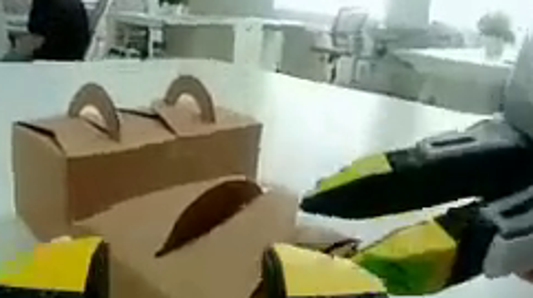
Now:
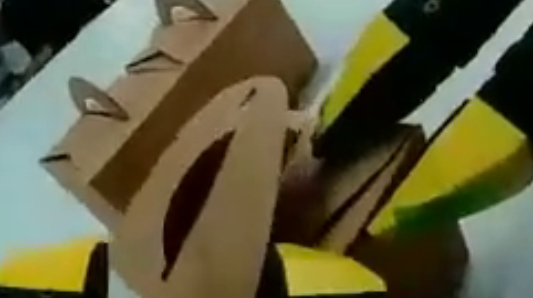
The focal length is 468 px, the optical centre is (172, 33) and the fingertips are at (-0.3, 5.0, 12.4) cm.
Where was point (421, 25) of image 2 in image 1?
[403, 168]
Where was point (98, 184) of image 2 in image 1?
[72, 168]
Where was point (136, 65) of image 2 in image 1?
[131, 112]
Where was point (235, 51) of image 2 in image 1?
[222, 152]
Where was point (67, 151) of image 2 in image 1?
[51, 129]
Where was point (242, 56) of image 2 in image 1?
[225, 157]
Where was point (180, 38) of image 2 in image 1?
[177, 117]
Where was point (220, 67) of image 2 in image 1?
[205, 155]
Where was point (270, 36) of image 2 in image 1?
[244, 161]
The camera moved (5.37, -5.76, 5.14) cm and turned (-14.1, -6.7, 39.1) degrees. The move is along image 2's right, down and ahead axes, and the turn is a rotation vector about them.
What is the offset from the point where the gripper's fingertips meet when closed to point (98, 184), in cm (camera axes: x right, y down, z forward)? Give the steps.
Match in image 1: (72, 168)
Lens distortion: small
Without the rotation = (72, 168) rotated by (14.1, 6.7, -39.1) degrees = (192, 70)
Parallax in y = 70 - 184 = -114 px
Pixels from centre = 70 - 33 = 37 px
Depth = (focal length * move down - pixels from centre * move ahead) / parallax = (468 * (-5.76) - 37 * 5.14) / (-114) = (-2695.68 - 190.18) / (-114) = -2885.86 / (-114) = 25.3 cm
Right of the camera ~ -4.2 cm
Down from the camera ~ 8.6 cm
From the fingertips = (right, down, depth) - fingertips = (-4.2, 8.6, 25.3) - (-0.3, 5.0, 12.4) = (-3.9, 3.6, 12.9) cm
Between the fingers? no
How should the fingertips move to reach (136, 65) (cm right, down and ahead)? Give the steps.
Match in image 1: (131, 112)
Lens distortion: small
Without the rotation = (131, 112) rotated by (14.1, 6.7, -39.1) degrees = (203, -5)
Parallax in y = -5 - 65 = -70 px
Pixels from centre = -5 - 33 = -38 px
Depth = (focal length * move down - pixels from centre * move ahead) / parallax = (468 * (-5.76) - (-38) * 5.14) / (-70) = (-2695.68 - (-195.32)) / (-70) = -2500.36 / (-70) = 35.7 cm
Right of the camera = (x - centre x) * depth / focal length = (136 - 172) * 35.7 / 468 = -2.7 cm
Down from the camera = (y - centre y) * depth / focal length = (65 - 33) * 35.7 / 468 = 2.4 cm
From the fingertips = (right, down, depth) - fingertips = (-2.7, 2.4, 35.7) - (-0.3, 5.0, 12.4) = (-2.4, -2.6, 23.3) cm
Between the fingers? no
